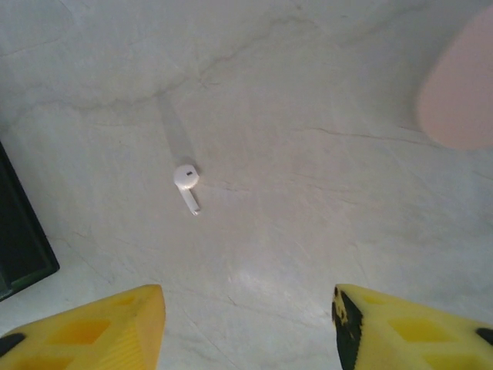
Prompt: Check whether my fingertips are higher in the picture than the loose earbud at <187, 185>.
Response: No.

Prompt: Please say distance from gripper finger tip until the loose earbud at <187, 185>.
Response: 11.7 cm, roughly.

